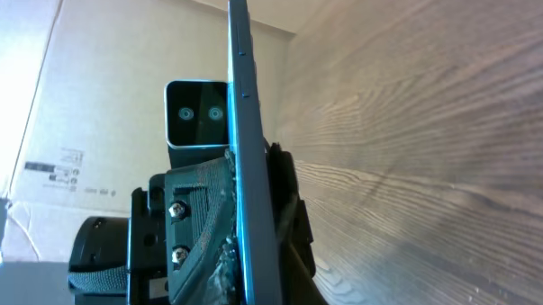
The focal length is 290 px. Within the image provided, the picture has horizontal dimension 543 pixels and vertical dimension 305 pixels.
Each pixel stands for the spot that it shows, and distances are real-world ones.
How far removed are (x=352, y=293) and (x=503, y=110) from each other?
0.282 meters

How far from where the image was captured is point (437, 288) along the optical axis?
269 mm

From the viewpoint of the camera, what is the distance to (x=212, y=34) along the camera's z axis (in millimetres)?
815

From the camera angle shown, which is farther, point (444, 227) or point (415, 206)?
point (415, 206)

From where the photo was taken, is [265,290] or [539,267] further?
[539,267]

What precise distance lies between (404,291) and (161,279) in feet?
0.869

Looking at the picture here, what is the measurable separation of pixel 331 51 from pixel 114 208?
2.163ft

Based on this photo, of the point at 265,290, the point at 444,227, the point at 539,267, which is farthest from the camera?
the point at 444,227

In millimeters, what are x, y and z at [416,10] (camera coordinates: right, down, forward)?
(176, -173, 349)

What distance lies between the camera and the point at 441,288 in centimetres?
26.5

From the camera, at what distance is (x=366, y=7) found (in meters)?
0.458

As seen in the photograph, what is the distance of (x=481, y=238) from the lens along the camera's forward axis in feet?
0.778

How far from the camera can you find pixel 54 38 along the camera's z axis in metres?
0.715

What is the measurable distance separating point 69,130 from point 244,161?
32.33 inches

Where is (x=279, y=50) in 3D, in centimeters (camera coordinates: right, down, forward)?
(2.5, -30.8, 88.0)

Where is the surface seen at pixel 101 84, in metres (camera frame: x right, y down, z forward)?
(-0.440, -0.177, 0.745)

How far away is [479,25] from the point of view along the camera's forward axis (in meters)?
0.267

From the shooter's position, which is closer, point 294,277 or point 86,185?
point 294,277

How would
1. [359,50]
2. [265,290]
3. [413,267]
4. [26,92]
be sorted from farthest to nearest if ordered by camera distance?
1. [26,92]
2. [359,50]
3. [413,267]
4. [265,290]

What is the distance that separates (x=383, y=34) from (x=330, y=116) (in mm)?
161

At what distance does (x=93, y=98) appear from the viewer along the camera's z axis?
0.741 metres

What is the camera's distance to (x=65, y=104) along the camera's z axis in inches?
28.50

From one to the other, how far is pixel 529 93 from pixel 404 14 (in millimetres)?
201
